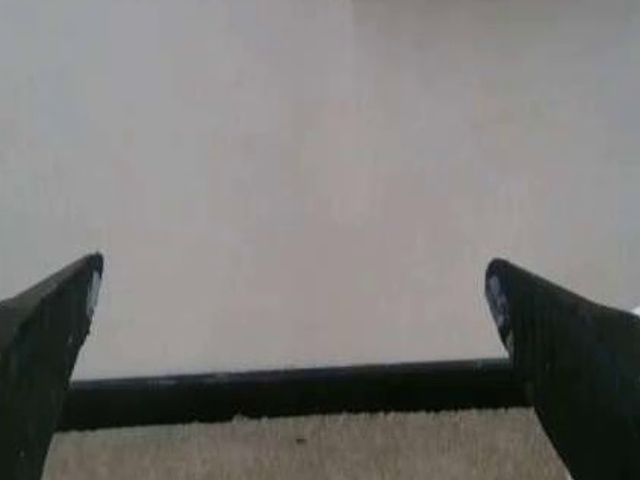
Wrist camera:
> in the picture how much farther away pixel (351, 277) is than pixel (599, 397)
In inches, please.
Approx. 16.9 inches
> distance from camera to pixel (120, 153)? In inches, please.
Approx. 17.7 inches
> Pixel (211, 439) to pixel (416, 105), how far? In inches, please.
Approx. 13.9 inches
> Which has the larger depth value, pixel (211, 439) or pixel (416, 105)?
Pixel (211, 439)
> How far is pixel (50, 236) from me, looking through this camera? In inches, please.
Approx. 18.5 inches
